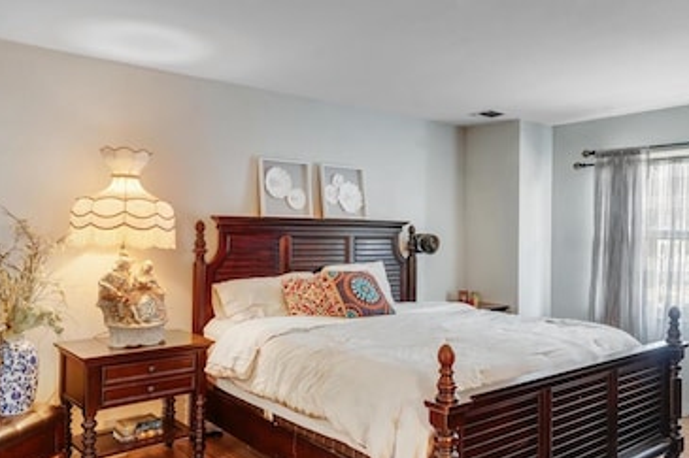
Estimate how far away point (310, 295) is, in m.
3.682
